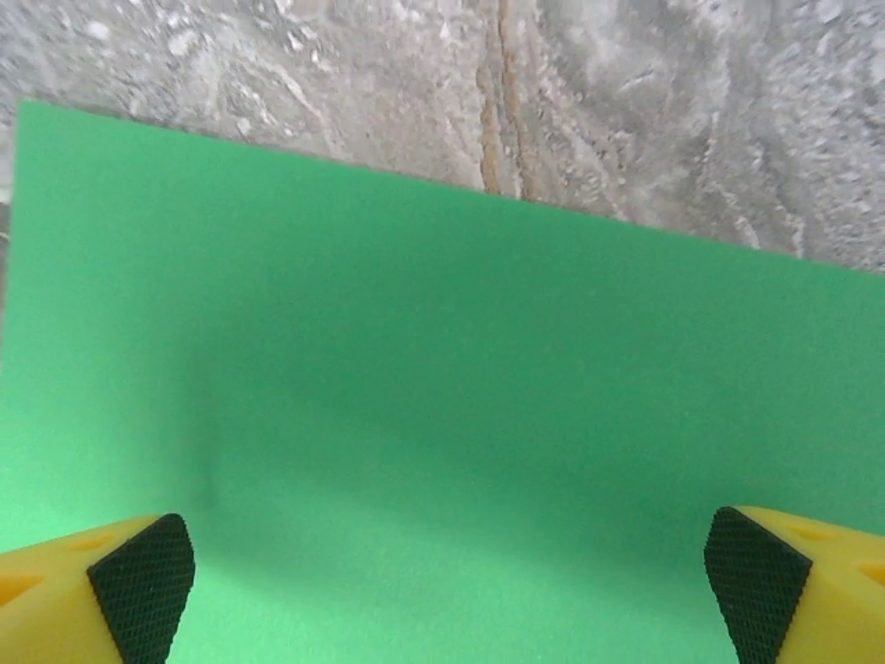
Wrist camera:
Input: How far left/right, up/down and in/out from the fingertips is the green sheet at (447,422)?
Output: left 0.0 inches; up 0.5 inches; forward 0.6 inches
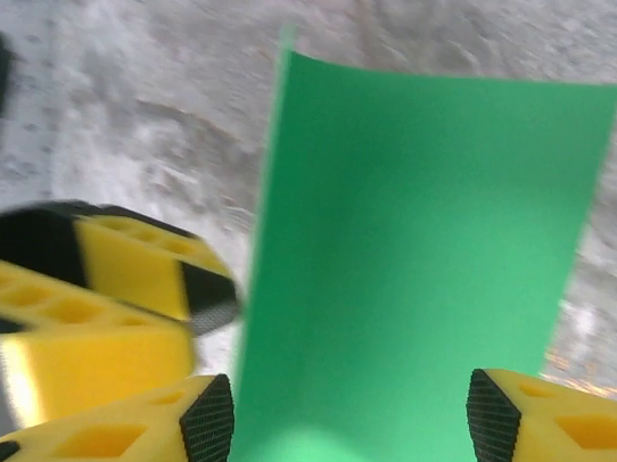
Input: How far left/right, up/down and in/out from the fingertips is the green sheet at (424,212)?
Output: right 1.1 inches; up 0.3 inches; forward 3.1 inches
